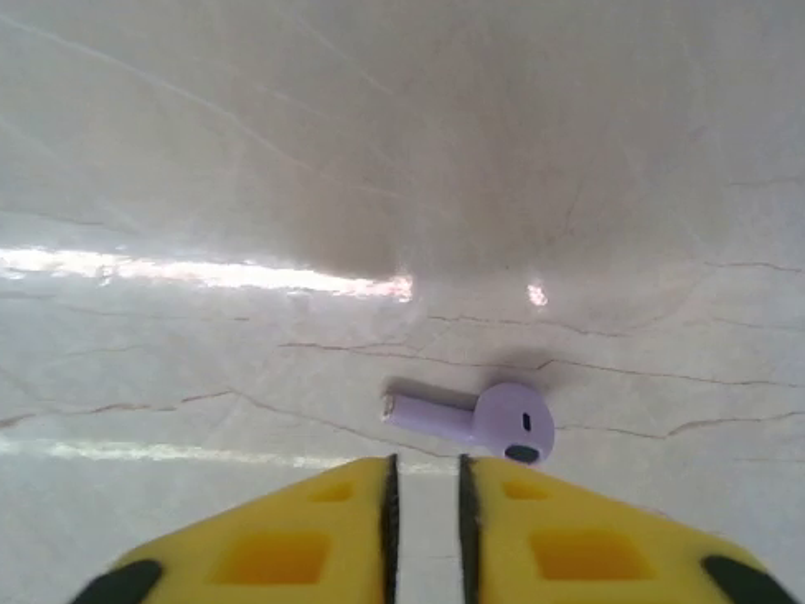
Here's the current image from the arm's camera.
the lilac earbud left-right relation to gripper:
right
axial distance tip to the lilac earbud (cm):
2.4
